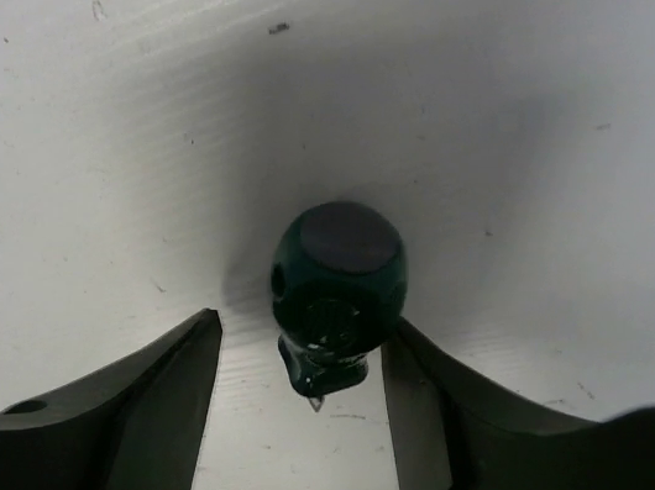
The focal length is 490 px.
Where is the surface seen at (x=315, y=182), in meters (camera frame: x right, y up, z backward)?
(-0.003, 0.016, -0.124)

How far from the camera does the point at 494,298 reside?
152 millimetres

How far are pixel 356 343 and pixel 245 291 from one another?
5.0 cm

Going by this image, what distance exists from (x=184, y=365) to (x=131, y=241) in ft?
0.160

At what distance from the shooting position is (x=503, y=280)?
0.147m

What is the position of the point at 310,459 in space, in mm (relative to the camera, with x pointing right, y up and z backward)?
(-9, -110, -241)

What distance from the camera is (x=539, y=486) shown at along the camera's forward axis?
0.164 feet

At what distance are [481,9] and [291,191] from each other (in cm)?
5.9

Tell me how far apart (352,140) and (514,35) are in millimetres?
40

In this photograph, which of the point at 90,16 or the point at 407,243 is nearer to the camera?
the point at 90,16

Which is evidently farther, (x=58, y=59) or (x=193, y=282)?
(x=193, y=282)

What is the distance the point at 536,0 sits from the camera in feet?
0.308

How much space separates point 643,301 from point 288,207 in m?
0.115

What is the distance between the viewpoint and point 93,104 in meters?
0.110

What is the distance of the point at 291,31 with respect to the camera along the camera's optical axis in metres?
0.099

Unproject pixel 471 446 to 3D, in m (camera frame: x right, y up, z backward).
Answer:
(0.019, -0.027, -0.063)

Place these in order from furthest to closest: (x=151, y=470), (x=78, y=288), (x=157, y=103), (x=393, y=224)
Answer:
(x=78, y=288) > (x=393, y=224) > (x=157, y=103) > (x=151, y=470)

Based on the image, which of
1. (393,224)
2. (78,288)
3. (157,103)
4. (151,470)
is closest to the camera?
(151,470)

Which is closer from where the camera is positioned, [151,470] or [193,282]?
[151,470]

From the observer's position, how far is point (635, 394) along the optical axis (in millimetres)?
189

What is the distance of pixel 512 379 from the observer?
184mm

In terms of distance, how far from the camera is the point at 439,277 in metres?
0.146

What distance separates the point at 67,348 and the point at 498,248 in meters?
0.157
